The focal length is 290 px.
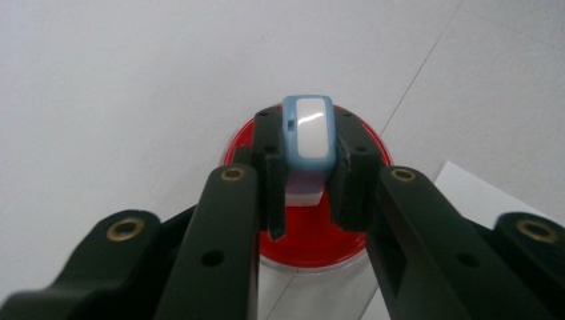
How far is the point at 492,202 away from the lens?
13.3 centimetres

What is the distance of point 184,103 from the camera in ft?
0.518

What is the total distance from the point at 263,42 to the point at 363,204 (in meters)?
0.124

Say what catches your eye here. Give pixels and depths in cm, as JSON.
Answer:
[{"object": "blue-and-white stamp", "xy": [307, 134], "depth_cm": 9.5}]

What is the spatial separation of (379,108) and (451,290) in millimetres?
119

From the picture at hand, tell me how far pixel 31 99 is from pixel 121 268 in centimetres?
16.6

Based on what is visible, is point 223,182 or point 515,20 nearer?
point 223,182

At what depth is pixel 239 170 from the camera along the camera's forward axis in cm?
8.1

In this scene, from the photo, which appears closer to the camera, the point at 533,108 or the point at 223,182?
the point at 223,182

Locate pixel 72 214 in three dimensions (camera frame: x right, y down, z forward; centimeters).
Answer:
(-10.0, 2.6, 13.7)

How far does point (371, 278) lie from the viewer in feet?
0.405

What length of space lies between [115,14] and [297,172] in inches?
6.83

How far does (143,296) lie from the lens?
5.5 centimetres

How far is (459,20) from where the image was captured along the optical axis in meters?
0.174

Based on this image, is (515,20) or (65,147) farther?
(515,20)

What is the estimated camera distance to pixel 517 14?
17.5 centimetres

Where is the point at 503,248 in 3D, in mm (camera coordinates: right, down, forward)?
(48, 19, 62)

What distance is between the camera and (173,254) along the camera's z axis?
0.226 feet
